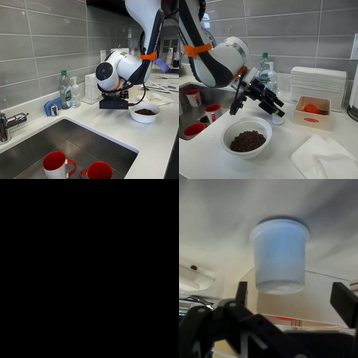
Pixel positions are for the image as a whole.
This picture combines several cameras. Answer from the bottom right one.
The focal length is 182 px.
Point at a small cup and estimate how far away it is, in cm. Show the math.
Location: (279, 256)
Edge pixels: (279, 216), (279, 294)
Size in pixels = 294 - 216 = 78 px
Real size: about 6.3 cm
Distance from the camera = focal length * real size / size in pixels = 182 * 6.3 / 78 = 14.7 cm
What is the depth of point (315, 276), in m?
0.243
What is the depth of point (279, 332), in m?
0.086
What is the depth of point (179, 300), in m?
0.541
